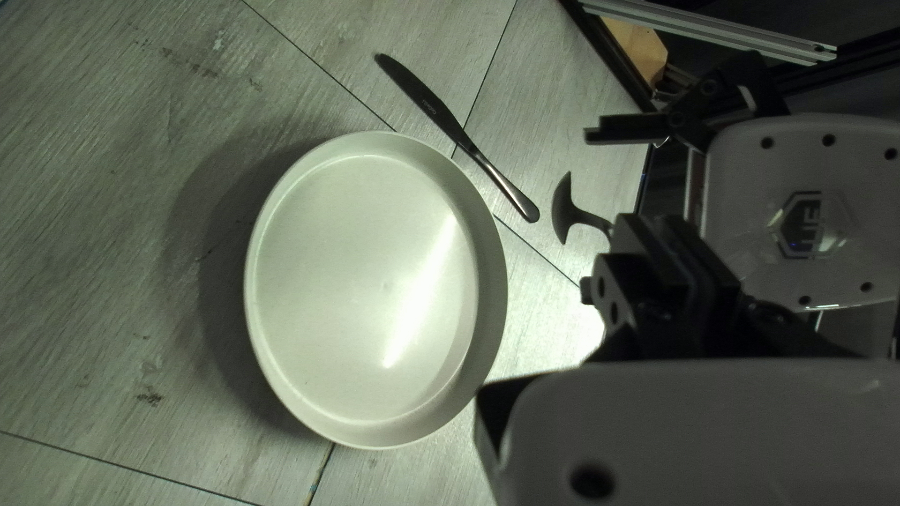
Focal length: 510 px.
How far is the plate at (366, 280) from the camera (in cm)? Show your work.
Physical span ≈ 25.6 cm
Edges: (375, 130), (375, 449)
Apparent span = 449 − 130 = 319 px
Distance from the camera = focal length × physical span / apparent span = 510 × 25.6 / 319 = 40.9 cm
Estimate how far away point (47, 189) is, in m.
0.293
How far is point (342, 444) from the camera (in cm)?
37.3
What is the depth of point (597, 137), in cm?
28.4
